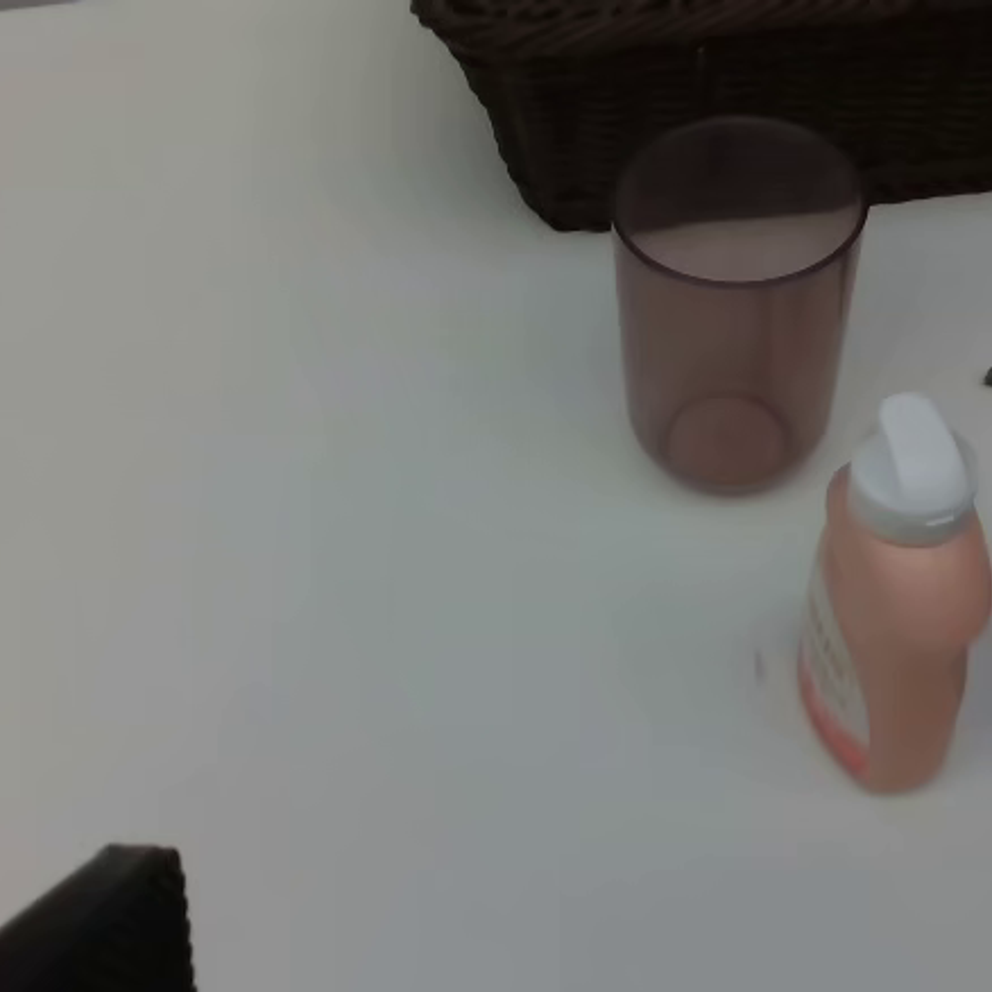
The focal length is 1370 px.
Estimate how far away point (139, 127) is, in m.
0.45
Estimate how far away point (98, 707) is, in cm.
33.0
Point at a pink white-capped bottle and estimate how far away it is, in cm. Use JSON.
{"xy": [895, 614], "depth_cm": 25.5}
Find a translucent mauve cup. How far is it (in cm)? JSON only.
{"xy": [737, 306], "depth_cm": 29.6}
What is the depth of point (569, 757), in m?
0.32
